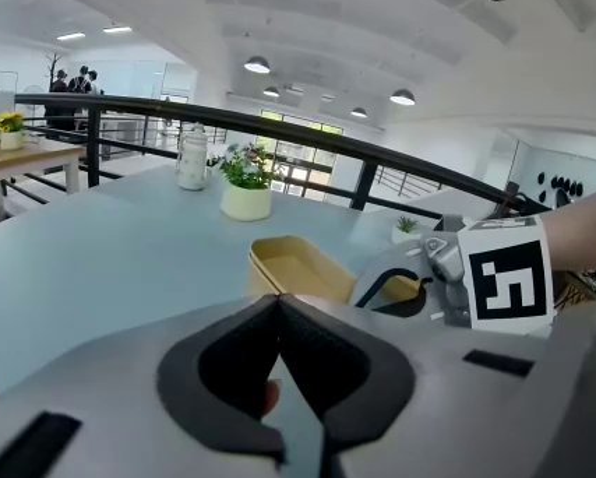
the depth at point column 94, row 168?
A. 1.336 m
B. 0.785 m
B
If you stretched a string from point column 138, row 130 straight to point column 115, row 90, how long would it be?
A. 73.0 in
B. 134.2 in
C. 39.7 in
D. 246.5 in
A
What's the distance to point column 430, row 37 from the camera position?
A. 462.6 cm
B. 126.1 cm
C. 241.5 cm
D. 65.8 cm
C
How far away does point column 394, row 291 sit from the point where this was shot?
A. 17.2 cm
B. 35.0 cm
B
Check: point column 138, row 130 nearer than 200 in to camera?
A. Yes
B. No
A
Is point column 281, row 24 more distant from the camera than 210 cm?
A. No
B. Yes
B
